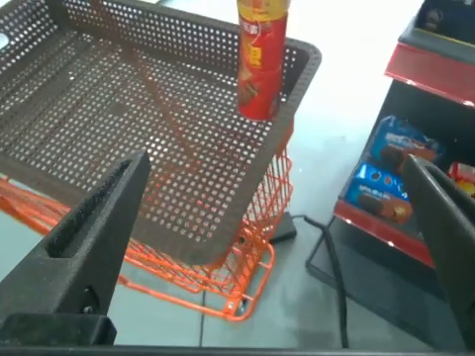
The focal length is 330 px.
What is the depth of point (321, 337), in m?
0.977
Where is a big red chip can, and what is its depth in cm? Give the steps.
Location: (263, 90)
Edges: (239, 60), (282, 60)
Size in pixels = 282 - 239 = 43 px
Real size: about 5.3 cm
Distance = focal length * real size / size in pixels = 330 * 5.3 / 43 = 40.7 cm
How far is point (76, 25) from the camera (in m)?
0.602
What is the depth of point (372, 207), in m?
0.683
